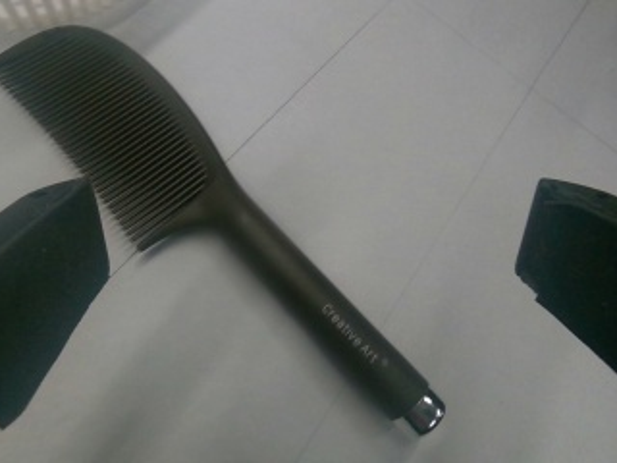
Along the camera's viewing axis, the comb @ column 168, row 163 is 161 millimeters out.
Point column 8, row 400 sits 60 millimeters from the camera.
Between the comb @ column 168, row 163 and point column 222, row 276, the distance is 49 millimeters.
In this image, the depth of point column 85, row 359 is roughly 138 millimeters.
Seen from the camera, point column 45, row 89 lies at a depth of 164 millimeters.
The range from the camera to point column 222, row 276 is 160 millimeters.
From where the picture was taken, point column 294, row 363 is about 156 millimeters away.
